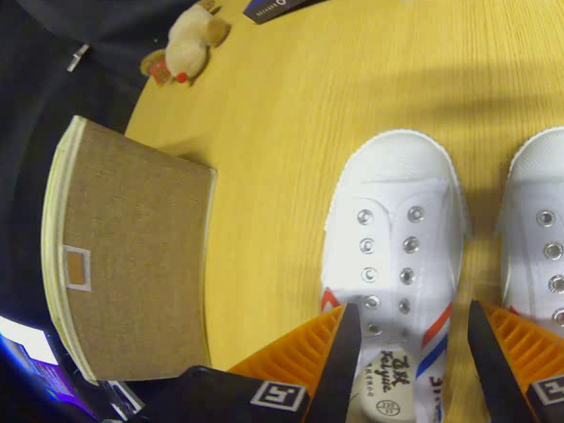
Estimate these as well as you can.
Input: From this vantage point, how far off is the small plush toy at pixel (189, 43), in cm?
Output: 46.3 centimeters, roughly.
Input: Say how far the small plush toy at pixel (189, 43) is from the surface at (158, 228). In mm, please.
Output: Roughly 372 millimeters in a straight line.
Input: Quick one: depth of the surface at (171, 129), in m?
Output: I'd say 0.496 meters.
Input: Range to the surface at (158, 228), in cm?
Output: Close to 30.3 centimeters.
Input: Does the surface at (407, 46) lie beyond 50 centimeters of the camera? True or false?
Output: False
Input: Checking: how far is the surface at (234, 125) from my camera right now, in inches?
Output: 14.4 inches from the camera.
